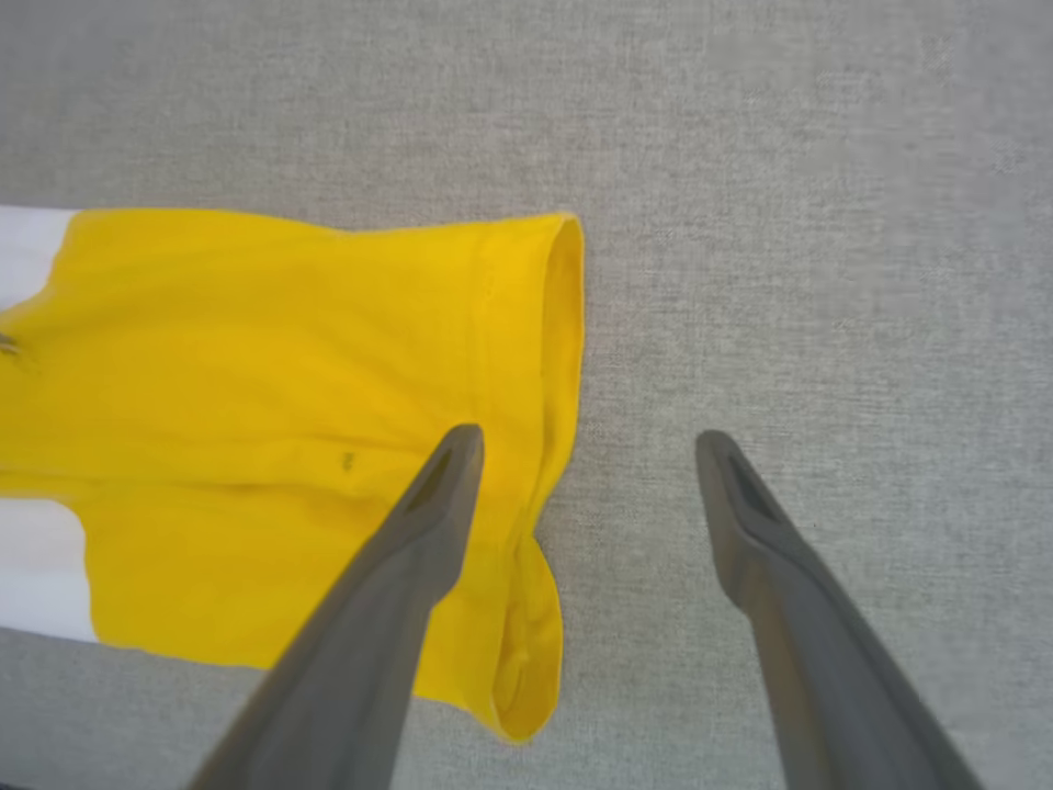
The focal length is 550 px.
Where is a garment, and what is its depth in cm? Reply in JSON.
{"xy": [176, 382], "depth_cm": 14.3}
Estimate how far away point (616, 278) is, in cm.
14.9
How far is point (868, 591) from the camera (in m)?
0.144
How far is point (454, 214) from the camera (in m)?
0.153
